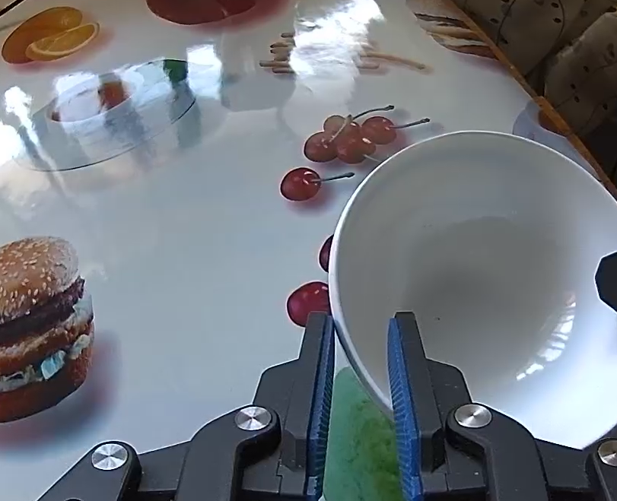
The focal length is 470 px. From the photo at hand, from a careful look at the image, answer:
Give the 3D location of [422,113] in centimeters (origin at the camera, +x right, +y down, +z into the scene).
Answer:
(6.0, -7.2, 23.5)

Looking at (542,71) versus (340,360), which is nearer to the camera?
(340,360)

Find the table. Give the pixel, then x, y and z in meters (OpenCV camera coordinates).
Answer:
(177,246), at (-0.057, -0.001, 0.198)

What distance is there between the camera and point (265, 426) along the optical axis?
0.265 ft

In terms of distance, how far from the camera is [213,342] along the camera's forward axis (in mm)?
180

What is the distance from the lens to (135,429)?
163mm

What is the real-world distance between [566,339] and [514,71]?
0.188 metres

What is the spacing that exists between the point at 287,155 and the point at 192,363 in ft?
0.349

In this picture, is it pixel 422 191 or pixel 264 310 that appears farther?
pixel 264 310

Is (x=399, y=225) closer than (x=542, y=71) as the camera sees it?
Yes

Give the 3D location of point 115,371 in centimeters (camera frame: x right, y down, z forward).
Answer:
(-7.8, 4.9, 17.2)

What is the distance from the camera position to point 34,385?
0.545 ft

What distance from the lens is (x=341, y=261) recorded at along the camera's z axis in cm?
13.2

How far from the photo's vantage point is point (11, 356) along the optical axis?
171 millimetres

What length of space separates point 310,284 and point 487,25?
13.68 inches

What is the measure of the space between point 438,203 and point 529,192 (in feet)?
0.115

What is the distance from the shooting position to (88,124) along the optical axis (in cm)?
22.7

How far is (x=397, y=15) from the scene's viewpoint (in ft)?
0.901

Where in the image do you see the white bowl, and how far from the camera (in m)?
(493, 284), 0.165 m
